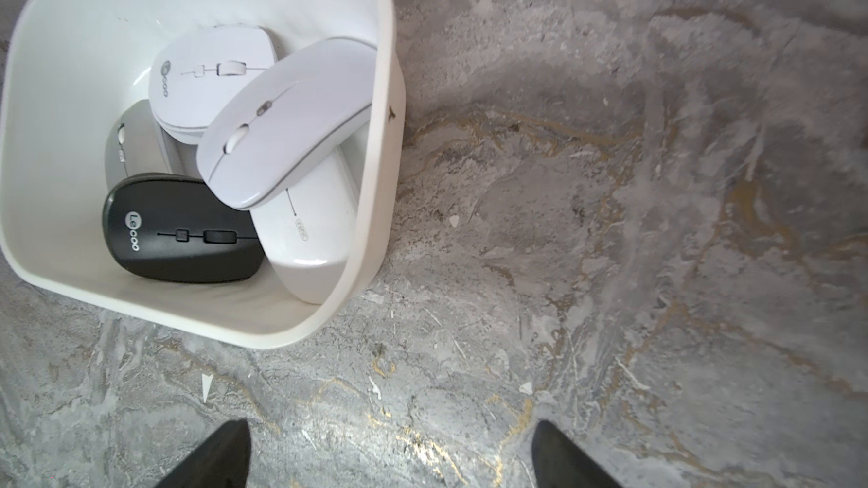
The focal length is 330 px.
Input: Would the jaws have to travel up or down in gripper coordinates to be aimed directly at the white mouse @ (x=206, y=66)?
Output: Up
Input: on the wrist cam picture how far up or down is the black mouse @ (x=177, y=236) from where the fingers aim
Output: 1.2 cm up
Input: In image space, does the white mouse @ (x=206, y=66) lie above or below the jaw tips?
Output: Above
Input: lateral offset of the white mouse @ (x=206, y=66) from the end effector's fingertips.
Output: 11.0 cm to the left
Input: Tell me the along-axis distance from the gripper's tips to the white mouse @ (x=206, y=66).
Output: About 15.4 cm
